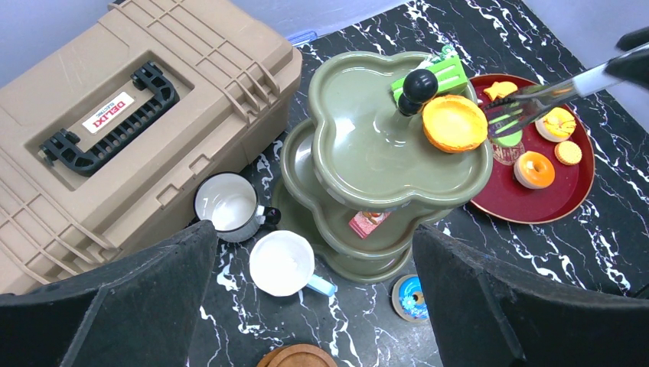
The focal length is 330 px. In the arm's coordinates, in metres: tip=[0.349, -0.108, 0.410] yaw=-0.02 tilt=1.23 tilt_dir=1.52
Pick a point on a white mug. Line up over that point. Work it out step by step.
White mug: at (282, 260)
Going straight down, the gripper lands at: (296, 278)
Gap right in the image ≈ -0.017 m
Gap up in the image ≈ 0.022 m
Image right, in the arm's axes = (cos(yaw), sin(yaw)) = (cos(-0.02), sin(-0.02)) = (1.000, -0.020)
Image up, in the arm's axes = (-sin(yaw), cos(yaw)) = (0.020, 1.000)
Move = gap right · image right + gap up · image up = -0.017 · (1.000, -0.020) + 0.022 · (0.020, 1.000) = (-0.017, 0.022) m
Goal = tip + move = (0.349, -0.108) + (-0.017, 0.022) = (0.332, -0.086) m
Distance to move = √((-0.017)² + 0.022²) = 0.028 m
Lined up to begin with (within 0.02 m)? 0.028 ≥ 0.02, so no
